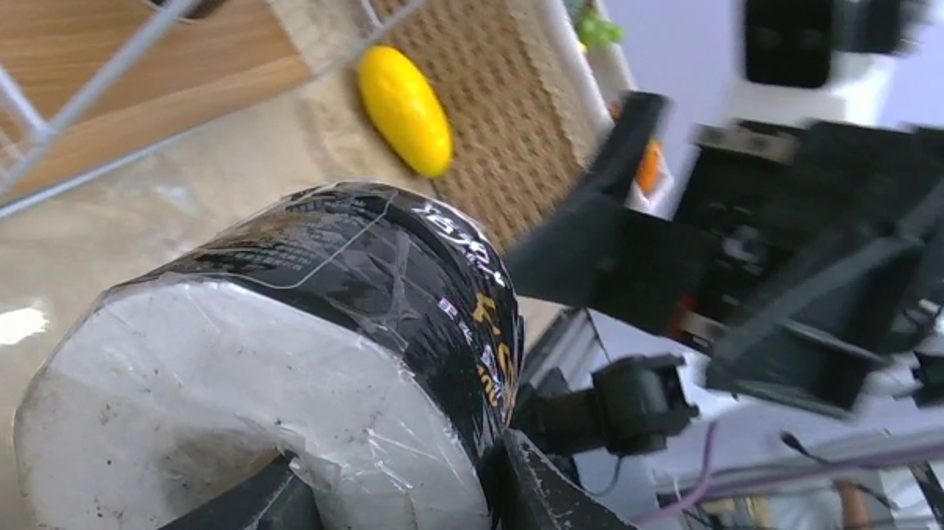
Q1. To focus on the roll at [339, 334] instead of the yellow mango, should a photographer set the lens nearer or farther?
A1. Nearer

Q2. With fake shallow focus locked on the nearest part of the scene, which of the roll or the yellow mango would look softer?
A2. The yellow mango

